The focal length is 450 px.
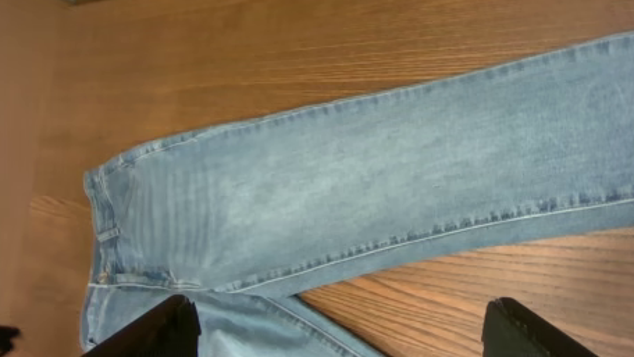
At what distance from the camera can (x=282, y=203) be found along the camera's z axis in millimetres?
556

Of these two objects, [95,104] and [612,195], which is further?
[95,104]

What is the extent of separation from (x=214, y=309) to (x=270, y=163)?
0.206 meters

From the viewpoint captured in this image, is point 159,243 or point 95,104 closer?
point 159,243

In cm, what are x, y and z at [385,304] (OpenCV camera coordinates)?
(7.2, 13.0, 47.0)

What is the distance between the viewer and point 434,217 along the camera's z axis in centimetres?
44.8

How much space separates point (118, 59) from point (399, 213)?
591mm

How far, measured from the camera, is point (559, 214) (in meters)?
0.383

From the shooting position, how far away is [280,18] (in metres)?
0.588

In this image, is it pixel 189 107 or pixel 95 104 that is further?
pixel 95 104

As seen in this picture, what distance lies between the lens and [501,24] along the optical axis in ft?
1.394

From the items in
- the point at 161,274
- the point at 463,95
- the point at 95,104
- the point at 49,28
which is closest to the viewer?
the point at 463,95

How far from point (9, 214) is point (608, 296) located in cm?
98.9

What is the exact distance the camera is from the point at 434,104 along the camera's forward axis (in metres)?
0.457

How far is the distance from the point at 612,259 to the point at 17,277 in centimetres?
99.8

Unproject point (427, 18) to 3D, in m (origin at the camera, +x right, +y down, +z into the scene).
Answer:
(0.119, -0.172, 0.469)

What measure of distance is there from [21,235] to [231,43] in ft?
2.031

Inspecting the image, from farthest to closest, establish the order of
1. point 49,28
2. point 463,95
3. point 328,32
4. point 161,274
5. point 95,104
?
point 49,28 > point 95,104 > point 161,274 > point 328,32 > point 463,95

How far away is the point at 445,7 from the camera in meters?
0.459

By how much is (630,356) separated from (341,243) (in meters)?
0.279

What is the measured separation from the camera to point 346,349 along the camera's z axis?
49.1 cm

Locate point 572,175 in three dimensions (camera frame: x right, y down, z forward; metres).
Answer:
(0.222, -0.002, 0.380)

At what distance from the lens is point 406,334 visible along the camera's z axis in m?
0.455
